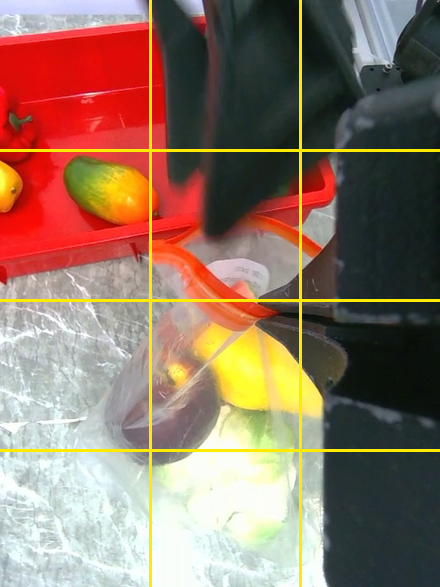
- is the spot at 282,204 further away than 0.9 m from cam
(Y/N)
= N
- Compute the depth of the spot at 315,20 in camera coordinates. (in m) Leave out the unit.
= 0.110
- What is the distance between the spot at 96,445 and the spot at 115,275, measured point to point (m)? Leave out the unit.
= 0.178
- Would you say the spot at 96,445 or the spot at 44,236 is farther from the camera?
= spot at 44,236
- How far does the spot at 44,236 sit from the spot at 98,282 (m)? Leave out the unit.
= 0.086
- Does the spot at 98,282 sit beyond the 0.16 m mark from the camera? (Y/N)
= Y
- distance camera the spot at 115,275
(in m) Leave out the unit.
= 0.405
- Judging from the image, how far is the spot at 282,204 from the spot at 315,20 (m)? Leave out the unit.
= 0.245
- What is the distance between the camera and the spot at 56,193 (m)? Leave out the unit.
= 0.431
